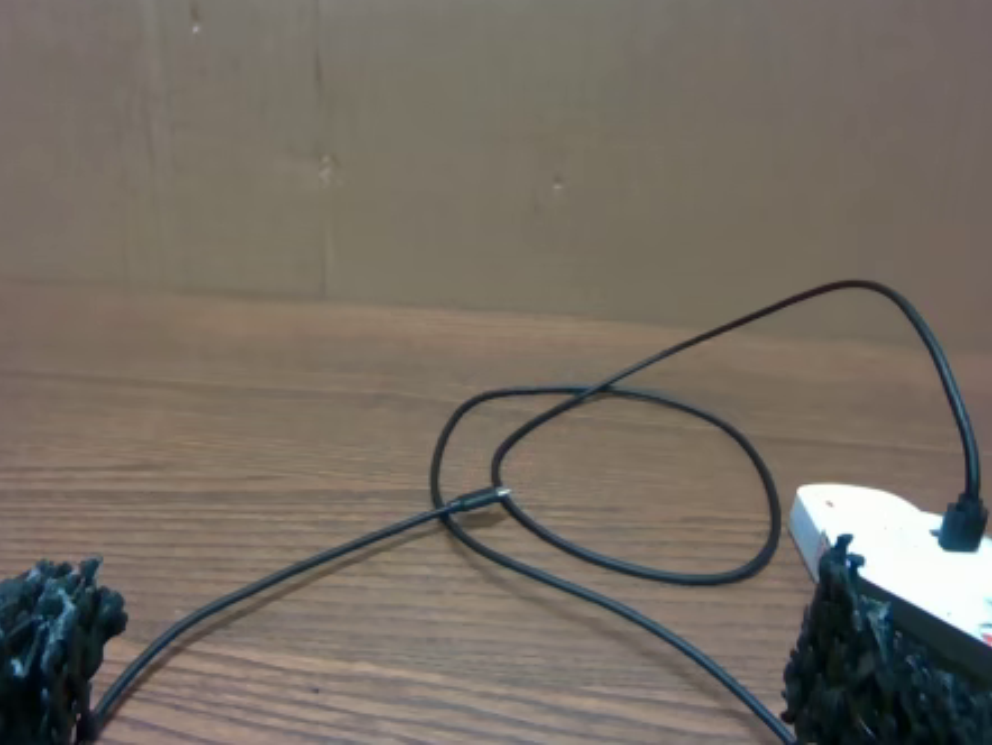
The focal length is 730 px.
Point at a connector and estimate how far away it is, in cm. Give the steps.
Position in the image: (963, 521)
Edge pixels: (955, 551), (973, 497)
Size in pixels = √((973 − 955)² + (551 − 497)²) = 57 px
True size ≈ 2.3 cm
Distance = focal length × true size ÷ size in pixels = 730 × 2.3 ÷ 57 = 29.5 cm
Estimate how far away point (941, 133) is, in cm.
54.6
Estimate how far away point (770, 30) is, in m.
0.530
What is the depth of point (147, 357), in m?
0.540
